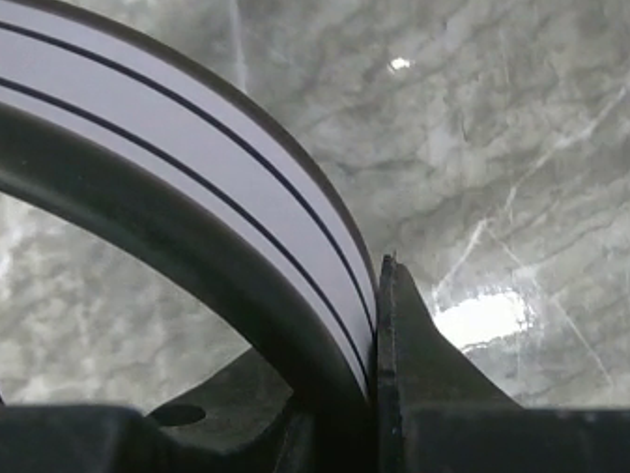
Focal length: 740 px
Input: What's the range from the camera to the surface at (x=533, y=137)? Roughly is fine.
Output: The surface at (x=533, y=137) sits 9 inches from the camera.
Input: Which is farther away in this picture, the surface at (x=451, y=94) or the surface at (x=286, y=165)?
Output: From the camera's viewpoint, the farther of the surface at (x=451, y=94) and the surface at (x=286, y=165) is the surface at (x=451, y=94).
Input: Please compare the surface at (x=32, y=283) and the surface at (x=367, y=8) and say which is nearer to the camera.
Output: Of the surface at (x=367, y=8) and the surface at (x=32, y=283), the one nearer the lens is the surface at (x=367, y=8).
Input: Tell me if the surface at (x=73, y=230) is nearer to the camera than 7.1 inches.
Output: No
